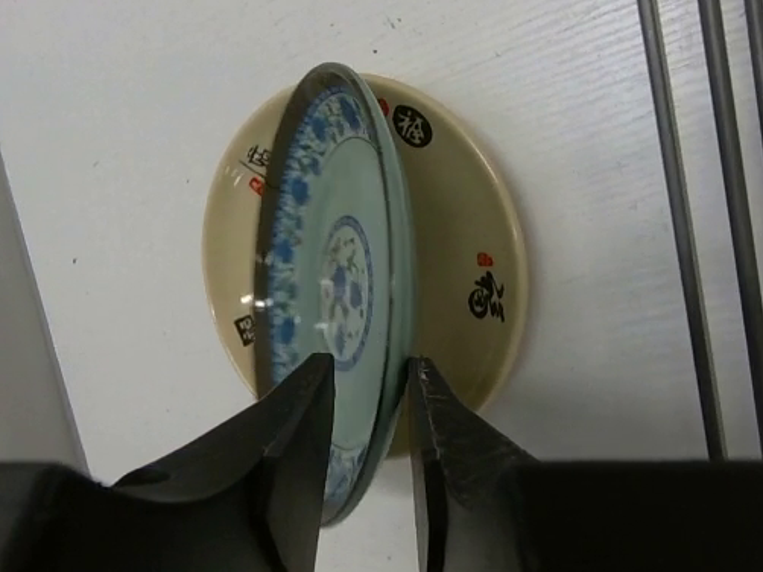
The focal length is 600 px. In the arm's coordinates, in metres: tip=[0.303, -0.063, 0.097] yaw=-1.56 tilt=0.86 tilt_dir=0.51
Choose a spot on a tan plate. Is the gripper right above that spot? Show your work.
Tan plate: pixel (465, 260)
Spot straight below the gripper: (476, 322)
Error right in the image: about -0.005 m
Error up in the image: about 0.022 m
Image right, in the arm's axes = (cos(yaw), sin(yaw)) = (cos(-1.56), sin(-1.56)) = (0.011, -1.000)
Image up, in the arm's axes = (-sin(yaw), cos(yaw)) = (1.000, 0.011)
Move = error right * image right + error up * image up = -0.005 * (0.011, -1.000) + 0.022 * (1.000, 0.011) = (0.022, 0.005) m
Goal = tip + move = (0.303, -0.063) + (0.022, 0.005) = (0.325, -0.058) m
Length of the move = sqrt(0.022^2 + 0.005^2) = 0.023 m
Lined up (within 0.02 m)? 0.023 >= 0.02, so no
